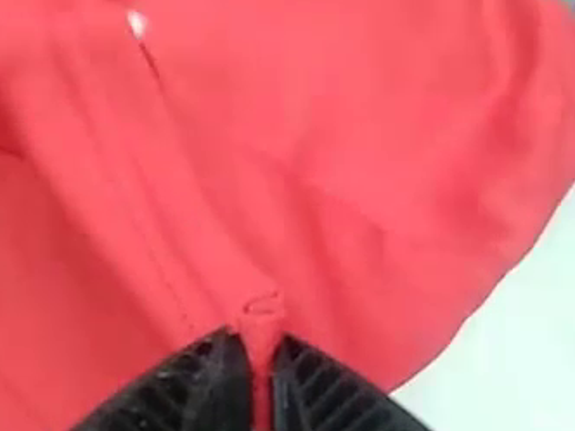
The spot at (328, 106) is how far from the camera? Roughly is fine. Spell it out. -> Twenty-three centimetres.
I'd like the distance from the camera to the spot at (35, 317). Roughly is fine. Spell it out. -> Twenty-two centimetres.
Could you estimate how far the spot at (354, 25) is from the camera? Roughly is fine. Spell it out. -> Twenty-four centimetres.
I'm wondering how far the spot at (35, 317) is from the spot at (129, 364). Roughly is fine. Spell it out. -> Three centimetres.
